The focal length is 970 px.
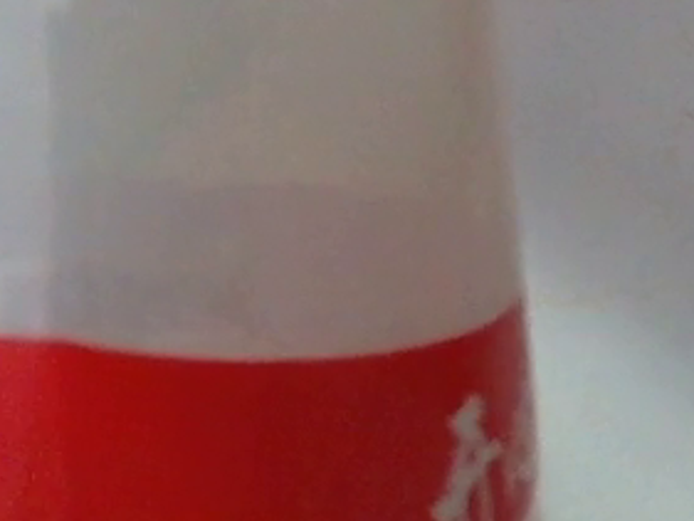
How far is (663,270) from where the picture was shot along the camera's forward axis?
270mm

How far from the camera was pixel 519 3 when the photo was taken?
0.31 m

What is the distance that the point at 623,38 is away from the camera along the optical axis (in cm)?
28.8

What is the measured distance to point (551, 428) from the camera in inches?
11.14

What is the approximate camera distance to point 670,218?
0.27 meters

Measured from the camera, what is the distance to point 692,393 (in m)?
0.26

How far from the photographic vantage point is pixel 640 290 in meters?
0.27

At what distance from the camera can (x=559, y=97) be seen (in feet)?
0.98
